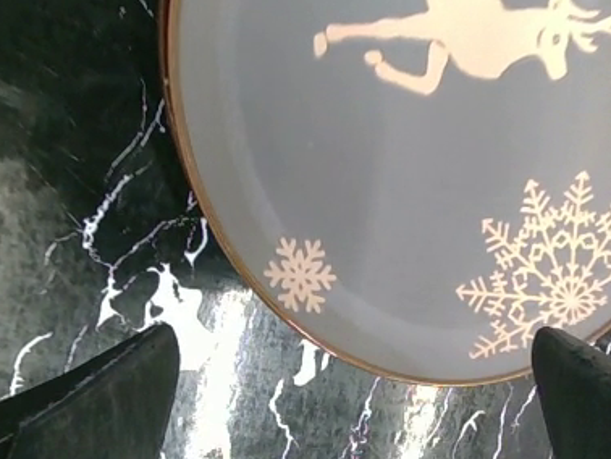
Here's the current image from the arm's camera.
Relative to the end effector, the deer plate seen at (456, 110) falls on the right.
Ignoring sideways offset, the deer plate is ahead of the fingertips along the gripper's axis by 102mm.
